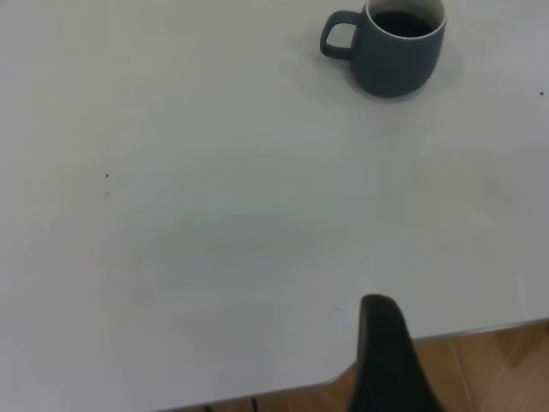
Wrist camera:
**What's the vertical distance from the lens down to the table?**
It's 46.6 cm up.

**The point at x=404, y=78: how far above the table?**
It's 3.4 cm up.

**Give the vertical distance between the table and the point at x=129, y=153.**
It's 0.0 cm up.

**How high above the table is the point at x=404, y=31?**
Its height is 5.3 cm.

